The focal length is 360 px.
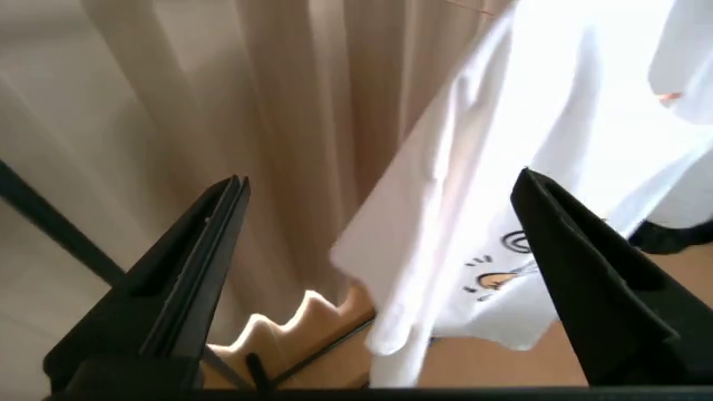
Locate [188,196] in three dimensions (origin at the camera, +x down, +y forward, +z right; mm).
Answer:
(-8, 717, -327)

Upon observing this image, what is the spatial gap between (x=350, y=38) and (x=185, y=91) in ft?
1.030

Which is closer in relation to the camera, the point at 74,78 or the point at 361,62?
the point at 74,78

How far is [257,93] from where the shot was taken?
2.162 feet

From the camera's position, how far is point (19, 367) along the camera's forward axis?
0.764 metres

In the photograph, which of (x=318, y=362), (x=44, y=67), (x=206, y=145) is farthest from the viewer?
(x=318, y=362)

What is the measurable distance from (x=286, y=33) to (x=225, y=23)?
9.8 cm

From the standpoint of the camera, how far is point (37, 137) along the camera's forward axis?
49.9cm

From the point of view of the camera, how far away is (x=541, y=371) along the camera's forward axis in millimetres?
1145

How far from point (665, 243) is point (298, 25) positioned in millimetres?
1172

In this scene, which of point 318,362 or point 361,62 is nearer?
point 361,62

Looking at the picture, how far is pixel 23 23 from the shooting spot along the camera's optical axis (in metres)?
0.414

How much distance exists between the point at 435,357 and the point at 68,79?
3.877 ft

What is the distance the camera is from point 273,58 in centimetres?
61.3

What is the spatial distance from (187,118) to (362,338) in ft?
3.090

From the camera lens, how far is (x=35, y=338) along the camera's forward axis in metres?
0.736

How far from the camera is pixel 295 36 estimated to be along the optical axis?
0.592m

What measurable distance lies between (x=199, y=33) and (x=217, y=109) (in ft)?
0.456

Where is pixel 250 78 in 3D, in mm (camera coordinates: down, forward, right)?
(-214, 631, -181)

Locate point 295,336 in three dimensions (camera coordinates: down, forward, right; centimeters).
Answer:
(47.4, 125.6, -20.1)

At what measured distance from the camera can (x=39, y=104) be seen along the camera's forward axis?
47.5 cm

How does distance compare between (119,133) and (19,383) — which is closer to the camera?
(119,133)

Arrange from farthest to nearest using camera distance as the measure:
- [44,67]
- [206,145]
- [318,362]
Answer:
1. [318,362]
2. [206,145]
3. [44,67]
